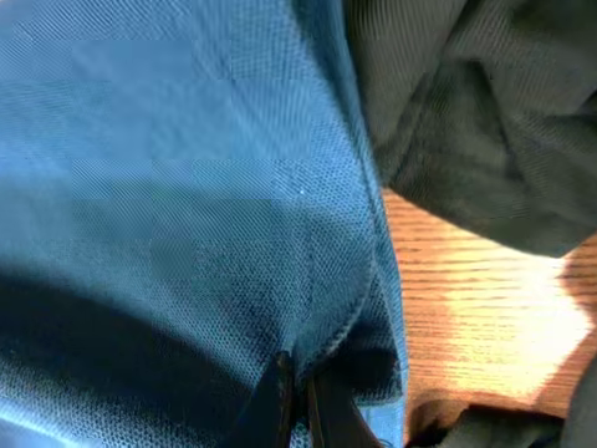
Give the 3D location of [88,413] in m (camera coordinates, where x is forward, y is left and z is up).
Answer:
(0.144, 0.074, -0.067)

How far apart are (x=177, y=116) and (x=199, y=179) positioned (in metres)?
0.021

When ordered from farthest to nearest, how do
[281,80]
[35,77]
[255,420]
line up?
[35,77]
[281,80]
[255,420]

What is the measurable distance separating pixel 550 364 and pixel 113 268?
16.6 cm

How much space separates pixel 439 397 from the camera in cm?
16.5

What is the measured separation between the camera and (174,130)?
0.422ft

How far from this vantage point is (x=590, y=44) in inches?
2.87

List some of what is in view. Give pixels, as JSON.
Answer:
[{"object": "blue hem", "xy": [336, 336]}]

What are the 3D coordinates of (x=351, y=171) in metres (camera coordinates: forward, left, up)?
(0.106, -0.014, 0.014)

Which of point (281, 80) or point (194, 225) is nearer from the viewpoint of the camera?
point (281, 80)

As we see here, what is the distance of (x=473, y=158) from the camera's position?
10.6 cm

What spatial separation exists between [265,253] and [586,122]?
90 mm

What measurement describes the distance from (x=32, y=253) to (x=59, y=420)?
0.222 ft

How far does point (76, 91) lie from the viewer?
0.133 meters

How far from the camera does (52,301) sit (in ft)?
0.554

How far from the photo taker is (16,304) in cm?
17.5

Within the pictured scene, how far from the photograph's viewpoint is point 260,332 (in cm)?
13.2

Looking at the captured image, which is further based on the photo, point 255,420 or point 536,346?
point 536,346
